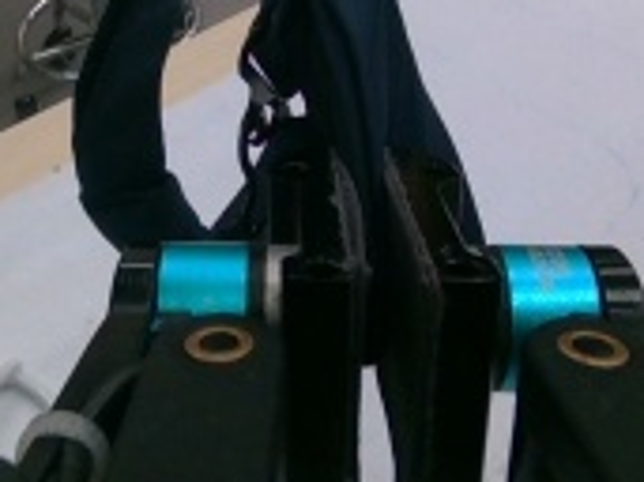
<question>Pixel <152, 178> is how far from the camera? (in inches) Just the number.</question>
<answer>5.4</answer>
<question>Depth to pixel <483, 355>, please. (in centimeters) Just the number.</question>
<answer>8.5</answer>
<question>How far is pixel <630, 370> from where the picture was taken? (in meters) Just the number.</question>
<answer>0.071</answer>
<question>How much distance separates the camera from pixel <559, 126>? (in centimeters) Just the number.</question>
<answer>40.4</answer>
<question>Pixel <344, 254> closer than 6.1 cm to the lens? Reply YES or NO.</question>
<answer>NO.</answer>
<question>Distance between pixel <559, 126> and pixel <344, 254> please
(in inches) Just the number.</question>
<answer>13.3</answer>
